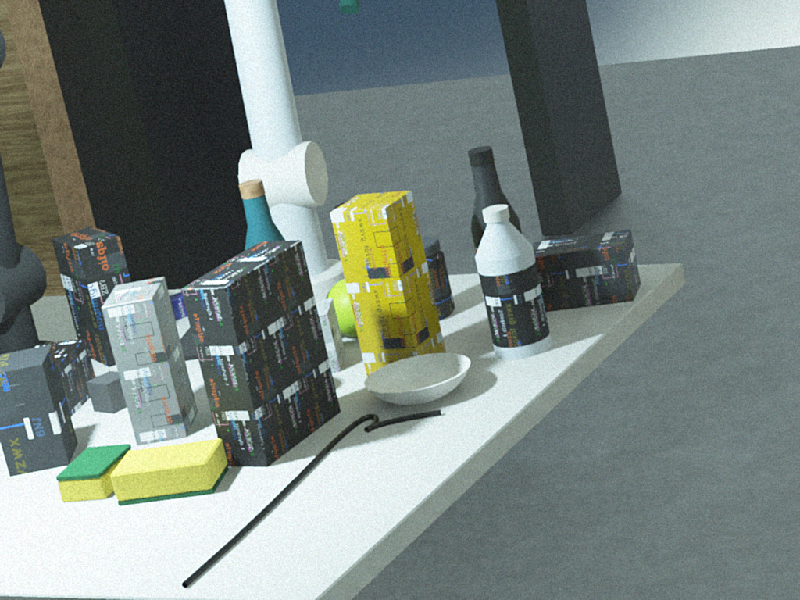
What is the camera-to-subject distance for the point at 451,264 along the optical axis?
5711 millimetres

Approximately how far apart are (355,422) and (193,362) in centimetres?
44.0

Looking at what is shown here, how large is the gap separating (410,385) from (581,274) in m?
0.290

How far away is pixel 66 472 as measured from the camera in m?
2.614

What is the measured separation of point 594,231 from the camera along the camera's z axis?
5.725 metres

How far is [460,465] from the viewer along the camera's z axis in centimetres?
247.0

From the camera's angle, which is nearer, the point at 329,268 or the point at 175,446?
the point at 175,446

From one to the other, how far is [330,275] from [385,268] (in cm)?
42.4

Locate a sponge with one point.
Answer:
[169, 472]

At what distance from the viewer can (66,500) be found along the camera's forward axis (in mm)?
2612

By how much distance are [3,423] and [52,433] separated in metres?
0.058

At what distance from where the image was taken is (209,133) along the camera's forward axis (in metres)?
5.536

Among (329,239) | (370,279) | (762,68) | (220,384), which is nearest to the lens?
(220,384)

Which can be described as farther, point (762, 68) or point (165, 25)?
point (762, 68)

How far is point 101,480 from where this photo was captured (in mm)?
2591

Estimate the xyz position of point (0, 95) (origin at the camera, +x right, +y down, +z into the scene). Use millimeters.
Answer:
(-750, -384, 4398)

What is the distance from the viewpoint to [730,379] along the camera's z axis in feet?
14.850

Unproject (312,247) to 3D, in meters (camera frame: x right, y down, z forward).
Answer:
(-0.119, -0.071, 3.165)
